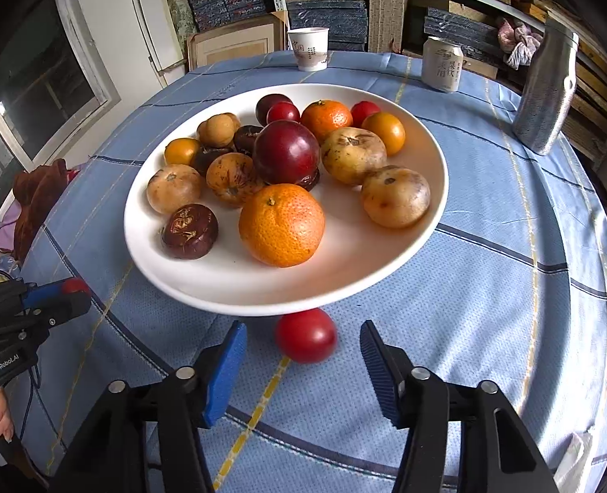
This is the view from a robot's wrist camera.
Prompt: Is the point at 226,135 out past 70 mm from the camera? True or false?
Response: True.

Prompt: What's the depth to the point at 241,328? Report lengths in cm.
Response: 10.9 cm.

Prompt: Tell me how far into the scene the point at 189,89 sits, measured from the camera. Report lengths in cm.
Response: 41.0 cm.

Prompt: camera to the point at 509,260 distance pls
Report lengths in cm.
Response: 13.7 cm.

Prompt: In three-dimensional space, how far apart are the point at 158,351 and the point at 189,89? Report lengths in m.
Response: 0.516 m.

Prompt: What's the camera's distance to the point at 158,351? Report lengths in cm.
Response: 13.5 cm.

